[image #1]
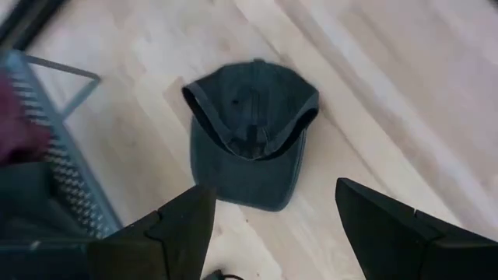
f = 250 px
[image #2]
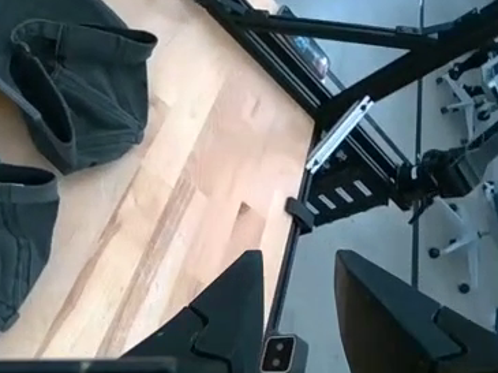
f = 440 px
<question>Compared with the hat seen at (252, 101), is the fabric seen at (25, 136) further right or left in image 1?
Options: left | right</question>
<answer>left</answer>
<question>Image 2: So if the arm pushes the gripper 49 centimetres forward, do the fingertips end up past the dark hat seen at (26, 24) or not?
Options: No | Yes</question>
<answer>Yes</answer>
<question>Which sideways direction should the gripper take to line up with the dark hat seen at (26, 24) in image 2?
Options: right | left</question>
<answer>left</answer>
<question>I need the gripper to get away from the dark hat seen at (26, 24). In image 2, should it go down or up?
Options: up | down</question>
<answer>down</answer>
